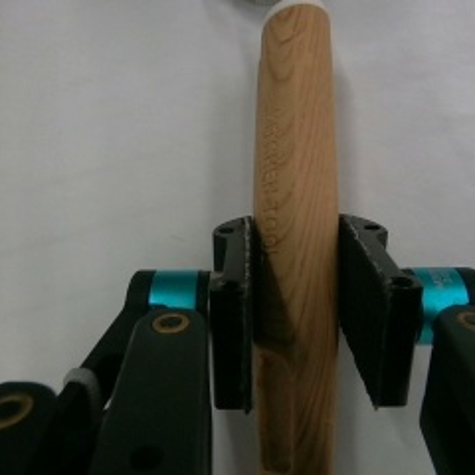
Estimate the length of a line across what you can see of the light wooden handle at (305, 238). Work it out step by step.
Real span ~ 1.5 cm
Endpoints: (262, 238), (335, 238)
Span in pixels = 335 - 262 = 73 px
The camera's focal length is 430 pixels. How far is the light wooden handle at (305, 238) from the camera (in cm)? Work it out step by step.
Depth = focal length * real span / span in pixels = 430 * 1.5 / 73 = 8.8 cm
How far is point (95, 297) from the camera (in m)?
0.121
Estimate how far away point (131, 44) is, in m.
0.159
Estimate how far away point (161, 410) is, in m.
0.048
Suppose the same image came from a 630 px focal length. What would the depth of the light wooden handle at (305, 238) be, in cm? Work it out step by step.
Depth = focal length * real span / span in pixels = 630 * 1.5 / 73 = 12.9 cm
